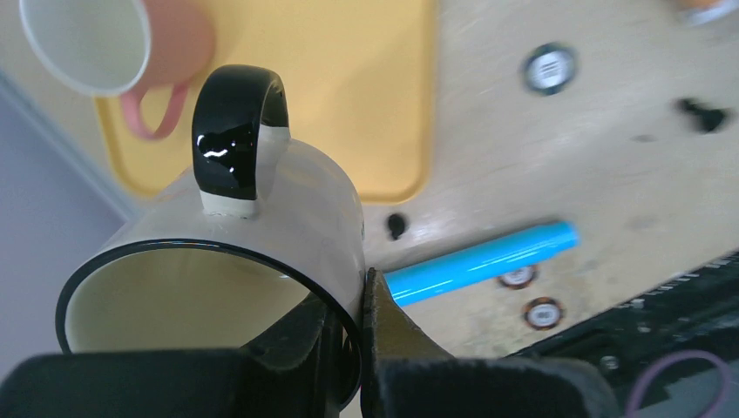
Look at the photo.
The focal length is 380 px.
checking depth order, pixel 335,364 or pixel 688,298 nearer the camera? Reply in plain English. Pixel 335,364 is closer.
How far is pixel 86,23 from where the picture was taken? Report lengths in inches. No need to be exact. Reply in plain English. The camera is 10 inches from pixel 86,23.
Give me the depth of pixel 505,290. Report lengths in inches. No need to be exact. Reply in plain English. I'd say 15 inches.
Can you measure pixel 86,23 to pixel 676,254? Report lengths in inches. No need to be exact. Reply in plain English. The distance is about 20 inches.
